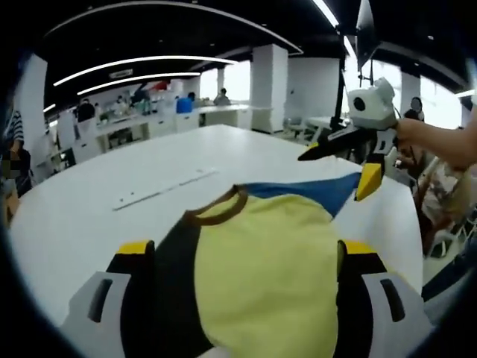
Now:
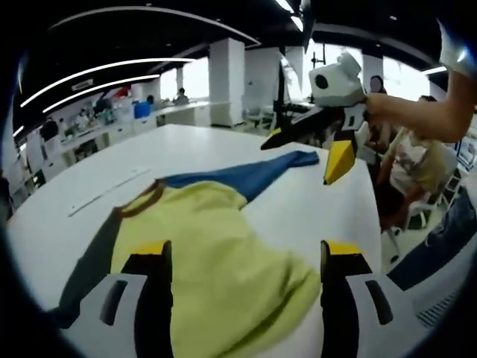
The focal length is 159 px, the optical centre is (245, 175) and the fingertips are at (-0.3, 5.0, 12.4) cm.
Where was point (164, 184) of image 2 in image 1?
[245, 192]
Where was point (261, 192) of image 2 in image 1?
[339, 209]
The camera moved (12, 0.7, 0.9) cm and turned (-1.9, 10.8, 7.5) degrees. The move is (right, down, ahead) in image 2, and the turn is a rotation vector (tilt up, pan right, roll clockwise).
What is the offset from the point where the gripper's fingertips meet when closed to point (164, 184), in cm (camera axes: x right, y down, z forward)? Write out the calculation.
Match in image 1: (245, 192)
Lens distortion: too large to triangulate
Estimated depth ≈ 31.6 cm
Right of the camera ≈ -17.8 cm
Down from the camera ≈ 2.0 cm
From the fingertips = (right, down, depth) - fingertips = (-17.8, 2.0, 31.6) - (-0.3, 5.0, 12.4) = (-17.5, -3.0, 19.2) cm
Would closing now pinch that exact spot? no
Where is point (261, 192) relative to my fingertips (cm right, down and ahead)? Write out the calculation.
Match in image 1: (339, 209)
Lens distortion: too large to triangulate
Estimated depth ≈ 31.1 cm
Right of the camera ≈ 3.3 cm
Down from the camera ≈ 3.2 cm
From the fingertips = (right, down, depth) - fingertips = (3.3, 3.2, 31.1) - (-0.3, 5.0, 12.4) = (3.6, -1.8, 18.7) cm
Would closing now pinch that exact spot? no
